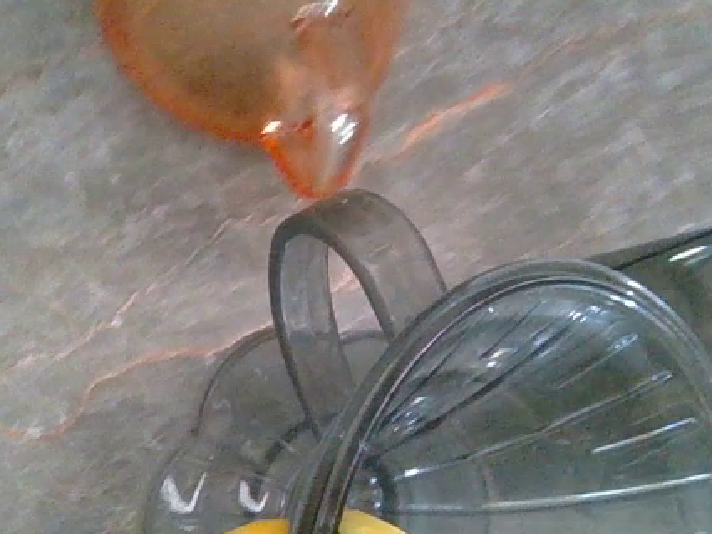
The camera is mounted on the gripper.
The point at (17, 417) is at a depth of 18.5 centimeters.
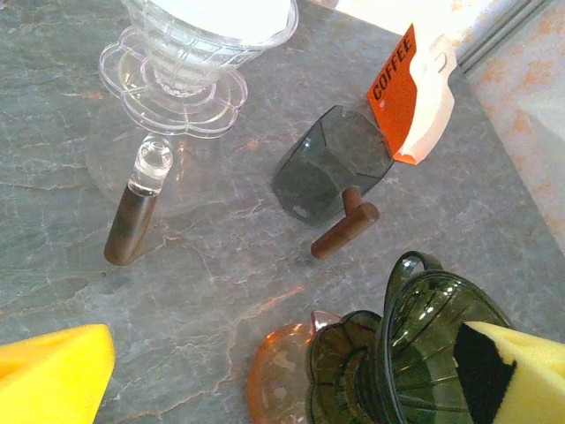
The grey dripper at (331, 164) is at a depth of 30.7 centimeters.
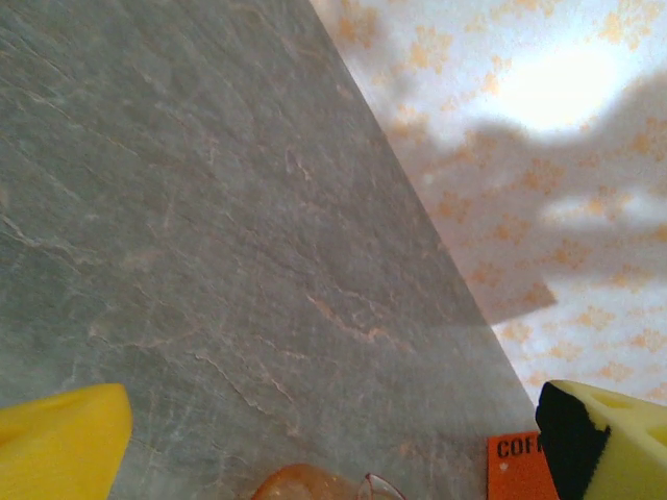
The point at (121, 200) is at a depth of 22.6 centimeters.
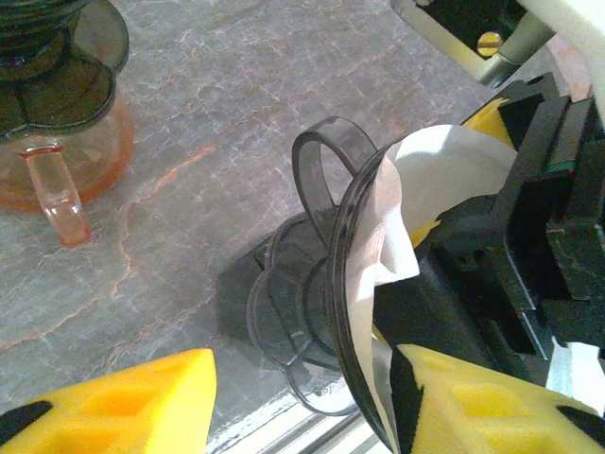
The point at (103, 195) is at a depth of 23.6 centimeters.
